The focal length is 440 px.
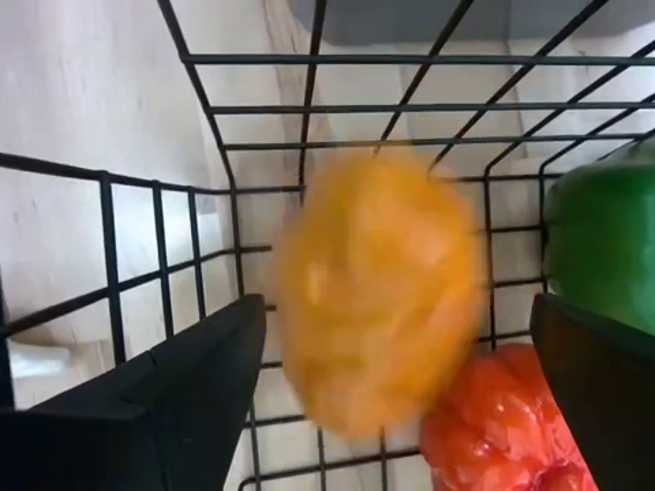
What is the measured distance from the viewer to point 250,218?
191 mm

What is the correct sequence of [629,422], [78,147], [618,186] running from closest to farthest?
[629,422]
[618,186]
[78,147]

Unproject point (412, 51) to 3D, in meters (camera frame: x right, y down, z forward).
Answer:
(0.038, -0.086, 0.193)

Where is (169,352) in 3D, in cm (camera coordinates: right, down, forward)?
(-2.6, 1.8, 7.6)

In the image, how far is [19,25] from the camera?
179 mm

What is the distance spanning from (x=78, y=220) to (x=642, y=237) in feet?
0.677

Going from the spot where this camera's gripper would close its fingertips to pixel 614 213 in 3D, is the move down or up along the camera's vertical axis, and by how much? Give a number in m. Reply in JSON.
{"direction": "up", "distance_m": 0.028}

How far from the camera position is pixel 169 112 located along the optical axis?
7.33 inches

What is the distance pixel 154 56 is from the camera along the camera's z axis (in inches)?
7.26

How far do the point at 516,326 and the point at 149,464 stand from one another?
185 millimetres

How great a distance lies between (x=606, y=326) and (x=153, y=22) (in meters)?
0.192

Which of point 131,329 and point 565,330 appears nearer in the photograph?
point 565,330

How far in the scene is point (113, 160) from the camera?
185mm

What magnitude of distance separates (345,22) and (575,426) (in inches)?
6.77

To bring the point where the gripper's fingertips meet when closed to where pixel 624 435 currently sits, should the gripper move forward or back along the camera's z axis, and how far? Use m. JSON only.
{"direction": "back", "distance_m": 0.036}

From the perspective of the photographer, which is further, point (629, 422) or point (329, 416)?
point (329, 416)

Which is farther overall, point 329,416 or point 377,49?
point 377,49

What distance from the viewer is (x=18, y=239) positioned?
0.183 m

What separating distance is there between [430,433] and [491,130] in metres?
0.135

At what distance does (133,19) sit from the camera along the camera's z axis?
0.600ft

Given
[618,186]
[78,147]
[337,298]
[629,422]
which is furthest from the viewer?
[78,147]

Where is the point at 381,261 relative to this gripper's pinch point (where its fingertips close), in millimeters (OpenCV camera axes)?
(-6, -14, 8)

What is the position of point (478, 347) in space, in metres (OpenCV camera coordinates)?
(0.071, 0.048, 0.203)

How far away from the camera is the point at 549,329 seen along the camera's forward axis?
96mm

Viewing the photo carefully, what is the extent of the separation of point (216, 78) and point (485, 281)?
0.486ft

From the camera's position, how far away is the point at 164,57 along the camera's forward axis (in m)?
0.185

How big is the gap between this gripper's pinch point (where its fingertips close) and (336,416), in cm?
4.0
